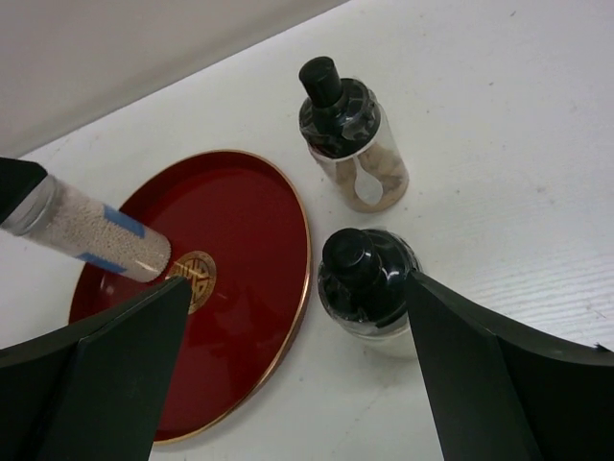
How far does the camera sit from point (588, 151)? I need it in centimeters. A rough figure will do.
About 29 centimeters
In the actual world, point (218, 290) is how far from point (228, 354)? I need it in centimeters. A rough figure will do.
About 7 centimeters
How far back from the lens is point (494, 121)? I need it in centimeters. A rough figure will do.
About 33 centimeters
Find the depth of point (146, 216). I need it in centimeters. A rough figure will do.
About 47 centimeters
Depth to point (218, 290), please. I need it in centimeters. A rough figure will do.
About 38 centimeters
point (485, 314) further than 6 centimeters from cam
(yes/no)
Yes
